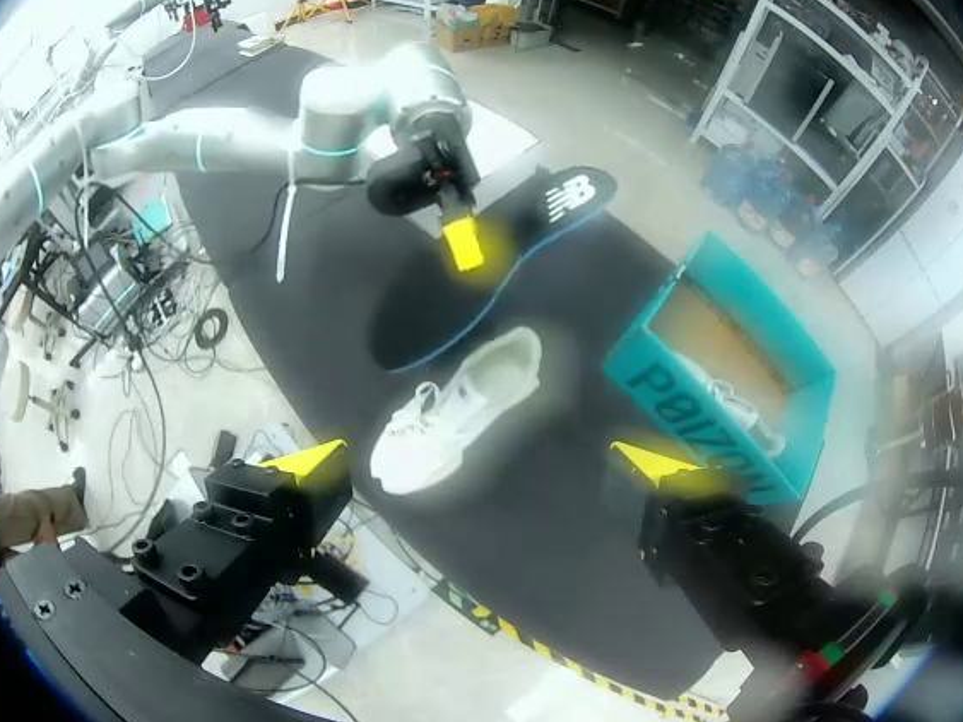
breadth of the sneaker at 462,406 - 9.5 centimetres
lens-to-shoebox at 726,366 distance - 58.1 centimetres
